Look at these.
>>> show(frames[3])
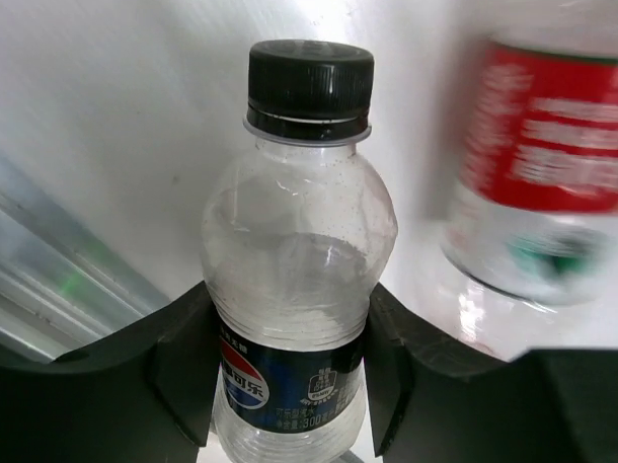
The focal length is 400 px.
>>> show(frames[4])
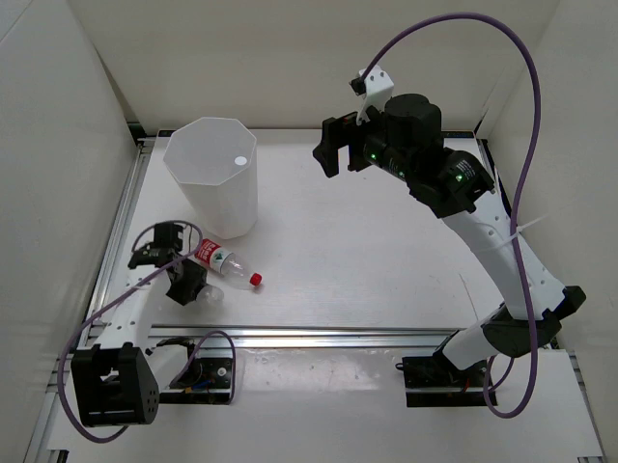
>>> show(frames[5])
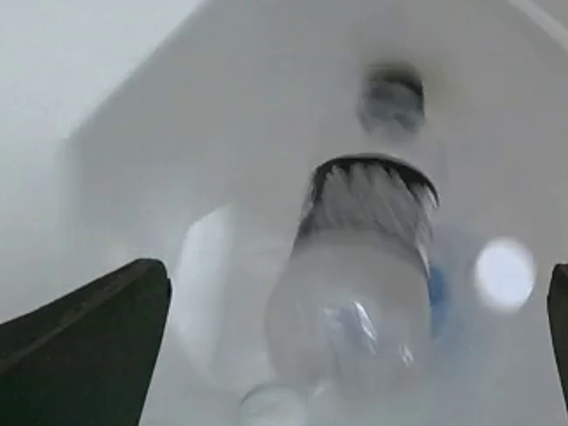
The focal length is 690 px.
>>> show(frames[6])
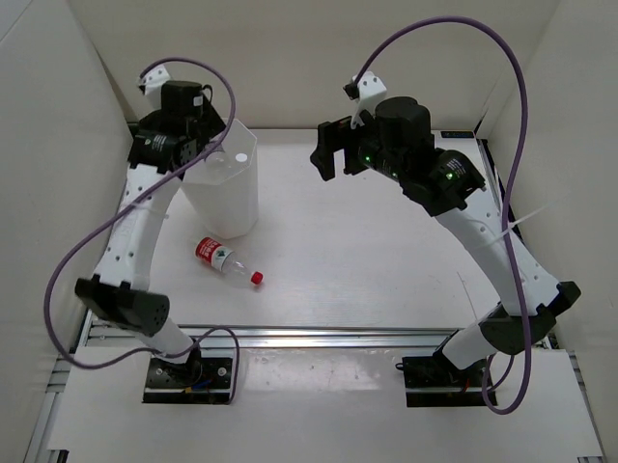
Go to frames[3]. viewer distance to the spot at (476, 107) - 15.8cm
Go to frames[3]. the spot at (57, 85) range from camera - 14.0cm
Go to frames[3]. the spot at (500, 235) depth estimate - 15.2cm
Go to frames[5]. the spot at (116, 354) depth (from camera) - 13.0cm
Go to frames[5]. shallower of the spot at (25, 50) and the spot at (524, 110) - the spot at (524, 110)
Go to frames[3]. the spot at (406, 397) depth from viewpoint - 7.6cm
